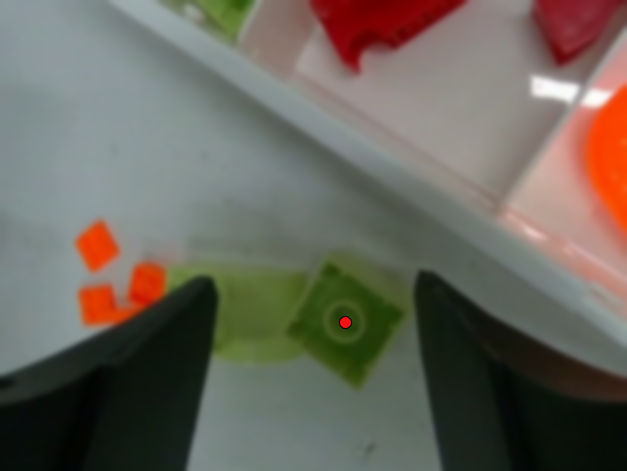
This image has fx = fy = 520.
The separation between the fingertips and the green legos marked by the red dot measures 2 centimeters.
